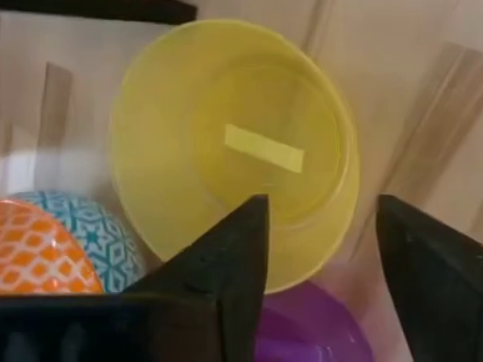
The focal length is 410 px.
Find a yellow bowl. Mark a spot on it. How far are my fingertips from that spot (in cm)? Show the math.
Where the fingertips would meet: at (324, 212), depth ≈ 11.0 cm
Yellow bowl: at (235, 150), depth ≈ 22.2 cm
Forward = object depth - fingertip depth = 22.2 - 11.0 = 11.2 cm
Right of the fingertips ≈ -3.8 cm
Down from the fingertips ≈ -1.4 cm
Straight-line distance = sqrt(forward^2 + right^2 + down^2) = sqrt(11.2^2 + (-3.8)^2 + (-1.4)^2) = 11.9 cm
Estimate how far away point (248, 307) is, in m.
0.079
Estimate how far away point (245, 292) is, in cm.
7.6
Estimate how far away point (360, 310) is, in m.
0.219
